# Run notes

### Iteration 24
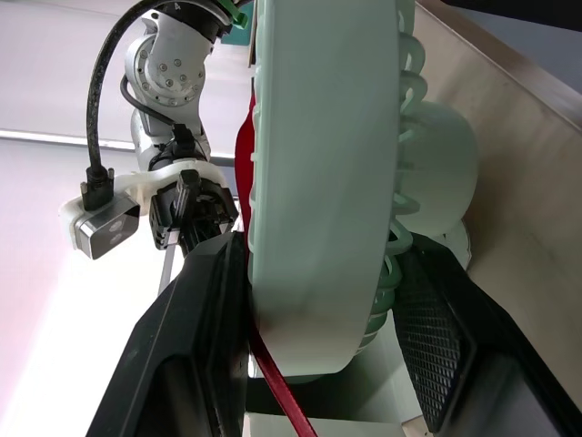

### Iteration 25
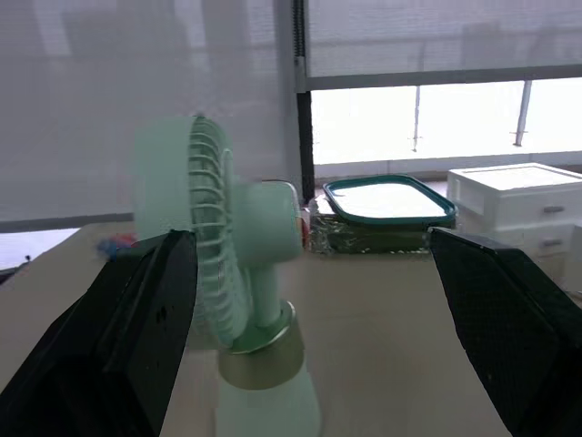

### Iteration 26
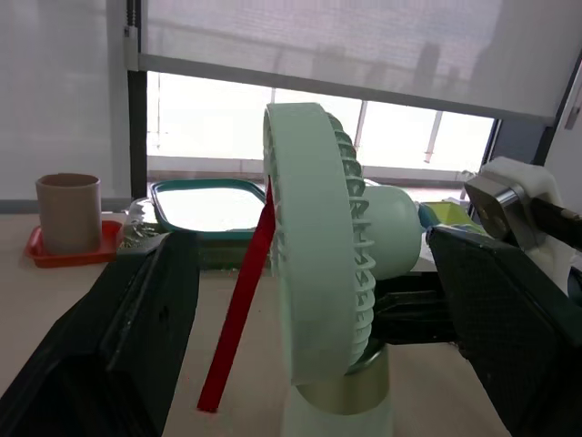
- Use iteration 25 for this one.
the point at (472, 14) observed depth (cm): 78.7
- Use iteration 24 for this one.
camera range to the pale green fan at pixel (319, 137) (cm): 5.9
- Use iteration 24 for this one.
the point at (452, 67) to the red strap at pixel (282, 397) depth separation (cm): 8.8
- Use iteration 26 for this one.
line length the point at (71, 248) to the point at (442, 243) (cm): 47.3
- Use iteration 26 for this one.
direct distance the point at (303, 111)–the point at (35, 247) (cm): 44.6
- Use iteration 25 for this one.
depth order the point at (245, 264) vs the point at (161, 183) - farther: point at (245, 264)
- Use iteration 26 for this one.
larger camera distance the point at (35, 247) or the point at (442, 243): point at (35, 247)
